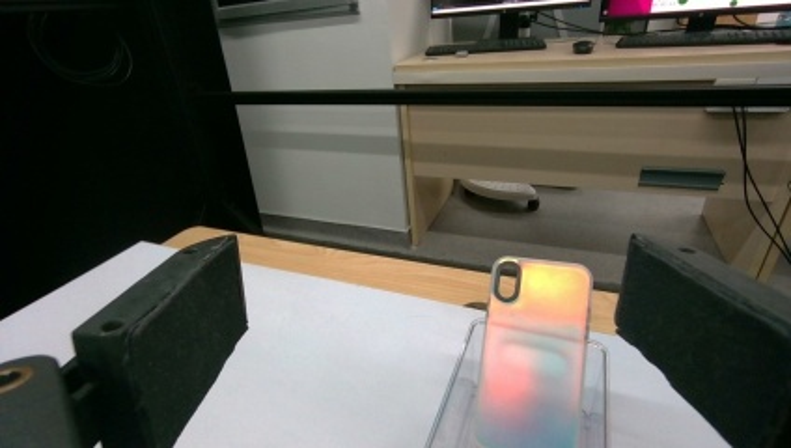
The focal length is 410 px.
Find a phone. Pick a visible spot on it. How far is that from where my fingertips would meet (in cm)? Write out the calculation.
Where the fingertips would meet: at (426, 247), depth ≈ 11.2 cm
Phone: at (528, 404), depth ≈ 28.8 cm
Forward = object depth - fingertip depth = 28.8 - 11.2 = 17.6 cm
Right of the fingertips ≈ 8.7 cm
Down from the fingertips ≈ 12.3 cm
Distance = sqrt(forward^2 + right^2 + down^2) = sqrt(17.6^2 + 8.7^2 + 12.3^2) = 23.2 cm
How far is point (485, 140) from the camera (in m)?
1.44
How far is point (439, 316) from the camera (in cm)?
44.2
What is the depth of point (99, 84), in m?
1.30
